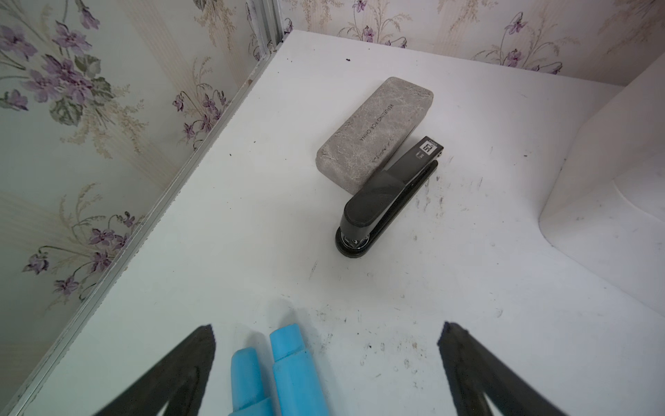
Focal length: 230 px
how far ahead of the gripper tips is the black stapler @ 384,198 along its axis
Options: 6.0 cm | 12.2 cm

12.2 cm

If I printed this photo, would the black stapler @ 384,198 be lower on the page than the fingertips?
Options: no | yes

no

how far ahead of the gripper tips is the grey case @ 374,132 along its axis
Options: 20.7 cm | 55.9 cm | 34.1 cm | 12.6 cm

20.7 cm

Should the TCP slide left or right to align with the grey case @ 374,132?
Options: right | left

right

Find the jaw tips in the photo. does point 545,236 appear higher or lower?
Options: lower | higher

higher

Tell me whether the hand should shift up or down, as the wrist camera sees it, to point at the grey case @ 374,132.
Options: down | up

up

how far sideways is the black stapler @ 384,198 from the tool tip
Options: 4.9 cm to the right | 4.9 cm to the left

4.9 cm to the right

